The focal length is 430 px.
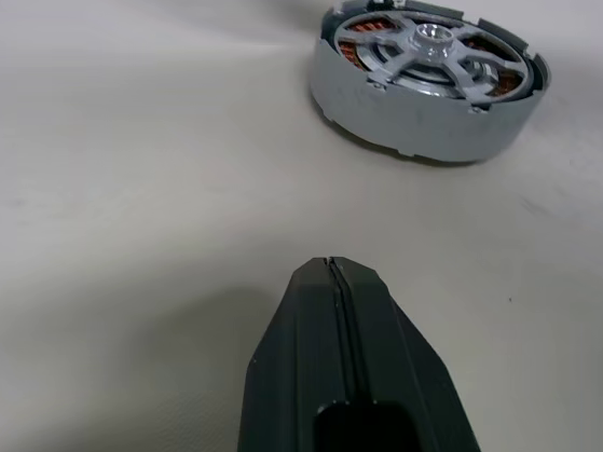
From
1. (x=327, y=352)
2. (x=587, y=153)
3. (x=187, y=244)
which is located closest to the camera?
(x=327, y=352)

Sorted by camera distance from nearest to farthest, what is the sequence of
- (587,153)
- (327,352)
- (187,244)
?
(327,352), (187,244), (587,153)

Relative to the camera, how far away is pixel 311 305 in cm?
7.1

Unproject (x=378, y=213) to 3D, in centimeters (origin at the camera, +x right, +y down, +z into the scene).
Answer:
(2.5, -0.4, 14.1)

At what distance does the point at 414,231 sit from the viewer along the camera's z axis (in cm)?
13.8

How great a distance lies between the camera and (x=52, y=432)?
0.270 ft

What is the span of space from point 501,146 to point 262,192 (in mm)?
94

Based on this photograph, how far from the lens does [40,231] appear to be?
0.116 metres

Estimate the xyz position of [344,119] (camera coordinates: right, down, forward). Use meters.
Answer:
(0.016, -0.040, 0.162)

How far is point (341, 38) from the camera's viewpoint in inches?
6.78

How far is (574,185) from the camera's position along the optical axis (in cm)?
16.7

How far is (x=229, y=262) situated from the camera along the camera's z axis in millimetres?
116

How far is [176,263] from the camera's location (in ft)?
0.371

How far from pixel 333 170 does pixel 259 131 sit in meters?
0.033

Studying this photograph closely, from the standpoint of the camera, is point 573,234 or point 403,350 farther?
point 573,234

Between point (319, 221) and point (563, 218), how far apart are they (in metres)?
0.090

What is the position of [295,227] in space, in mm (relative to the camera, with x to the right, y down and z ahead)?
(-2, 0, 130)

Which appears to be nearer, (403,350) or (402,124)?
(403,350)

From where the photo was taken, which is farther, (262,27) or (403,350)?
(262,27)

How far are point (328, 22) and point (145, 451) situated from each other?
170mm

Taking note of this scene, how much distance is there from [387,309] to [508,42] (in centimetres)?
16.5

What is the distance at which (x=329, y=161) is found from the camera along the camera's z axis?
15.6cm
